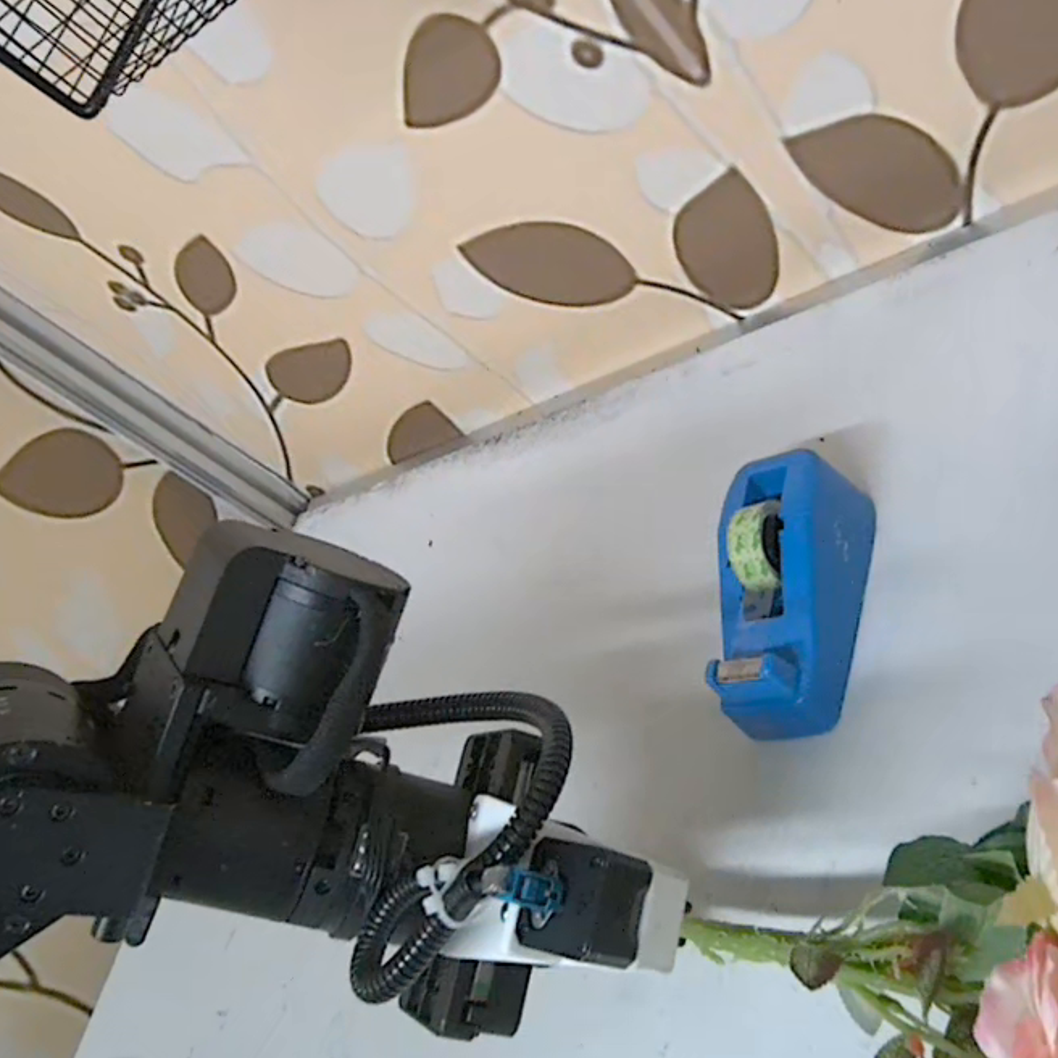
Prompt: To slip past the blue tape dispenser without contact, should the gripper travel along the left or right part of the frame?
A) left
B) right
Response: A) left

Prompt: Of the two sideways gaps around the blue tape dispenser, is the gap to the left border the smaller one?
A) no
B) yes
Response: A) no

